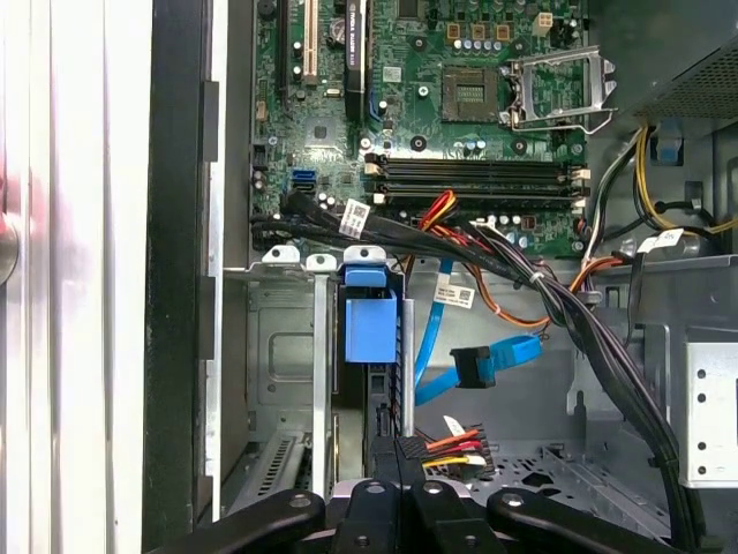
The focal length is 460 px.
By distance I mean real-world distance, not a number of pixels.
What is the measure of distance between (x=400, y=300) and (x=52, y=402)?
29.5cm

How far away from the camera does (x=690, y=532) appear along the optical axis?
20.5cm

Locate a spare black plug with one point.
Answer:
(481, 448)

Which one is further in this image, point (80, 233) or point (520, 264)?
point (80, 233)

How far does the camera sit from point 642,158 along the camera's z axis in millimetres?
316

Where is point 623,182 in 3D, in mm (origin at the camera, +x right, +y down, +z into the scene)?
(195, -75, 344)

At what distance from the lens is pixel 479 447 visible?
20.6 centimetres

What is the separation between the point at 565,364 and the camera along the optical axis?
349mm

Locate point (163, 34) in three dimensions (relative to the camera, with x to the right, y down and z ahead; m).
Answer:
(-0.076, -0.093, 0.170)

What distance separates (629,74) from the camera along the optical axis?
295 millimetres

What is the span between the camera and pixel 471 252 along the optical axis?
27.1 cm

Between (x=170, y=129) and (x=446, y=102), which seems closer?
(x=170, y=129)

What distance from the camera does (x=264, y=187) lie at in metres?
0.324

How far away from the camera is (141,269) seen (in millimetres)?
341

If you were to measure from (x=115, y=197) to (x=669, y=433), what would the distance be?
38.1 cm

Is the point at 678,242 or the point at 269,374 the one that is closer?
the point at 678,242

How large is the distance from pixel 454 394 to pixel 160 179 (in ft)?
0.850

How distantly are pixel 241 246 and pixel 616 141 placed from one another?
289 mm
